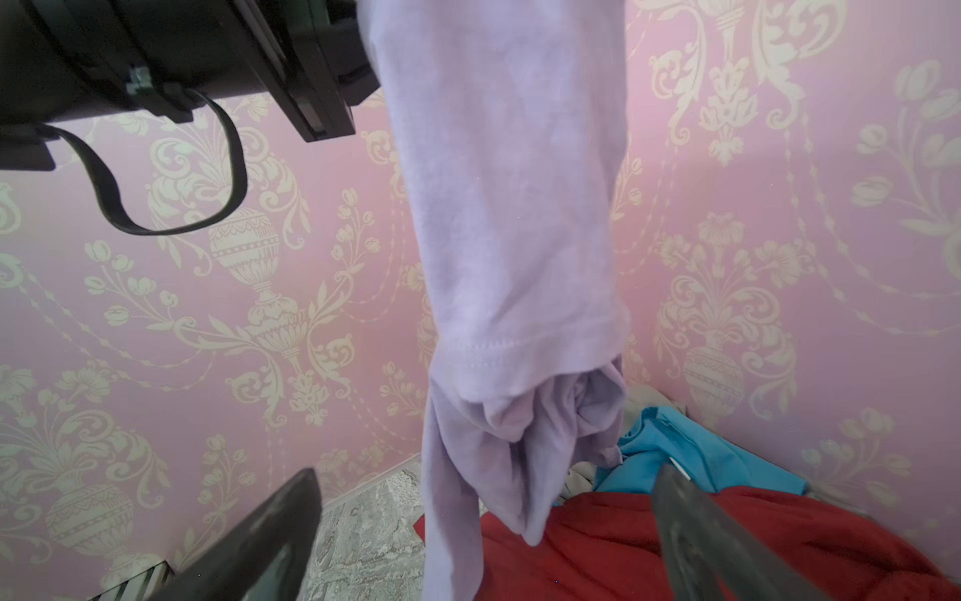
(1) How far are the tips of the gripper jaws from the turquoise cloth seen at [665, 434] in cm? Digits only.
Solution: 38
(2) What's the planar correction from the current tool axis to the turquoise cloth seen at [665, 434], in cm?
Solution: 22 right and 23 down
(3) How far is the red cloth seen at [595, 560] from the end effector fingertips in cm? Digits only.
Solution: 30
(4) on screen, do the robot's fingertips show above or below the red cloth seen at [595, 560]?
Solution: above
